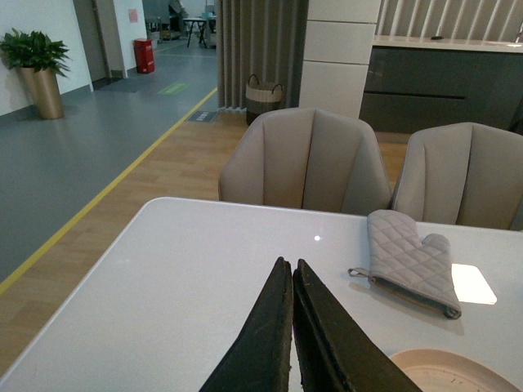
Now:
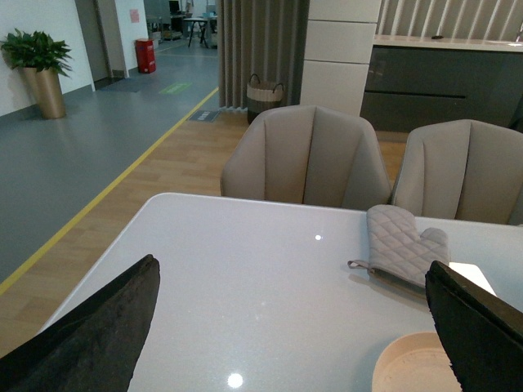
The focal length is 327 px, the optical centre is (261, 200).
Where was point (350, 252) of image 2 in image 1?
[350, 260]
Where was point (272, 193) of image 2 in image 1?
[271, 197]
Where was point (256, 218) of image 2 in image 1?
[254, 223]
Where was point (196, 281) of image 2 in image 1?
[193, 290]
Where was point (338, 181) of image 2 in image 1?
[338, 185]
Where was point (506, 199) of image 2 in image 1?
[508, 203]
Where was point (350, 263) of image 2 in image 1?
[350, 271]
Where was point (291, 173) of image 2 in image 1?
[290, 177]
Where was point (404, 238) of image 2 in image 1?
[405, 245]
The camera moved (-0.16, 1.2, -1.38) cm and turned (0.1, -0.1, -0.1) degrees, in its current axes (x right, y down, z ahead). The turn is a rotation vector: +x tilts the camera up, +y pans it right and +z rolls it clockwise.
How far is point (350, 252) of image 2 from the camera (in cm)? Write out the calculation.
In image 1: (350, 260)
Lens distortion: small
Corrected for the turn = (350, 260) rotated by (-0.1, 0.1, 0.1) degrees = (351, 261)
Disparity in y = 261 - 252 = 9 px, too small to triangulate
Estimated depth ≈ 64.8 cm
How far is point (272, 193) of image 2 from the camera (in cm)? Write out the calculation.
In image 1: (271, 197)
Lens distortion: small
Corrected for the turn = (271, 197) rotated by (-0.1, 0.1, 0.1) degrees = (272, 198)
Disparity in y = 198 - 193 = 5 px, too small to triangulate
Estimated depth ≈ 91.6 cm
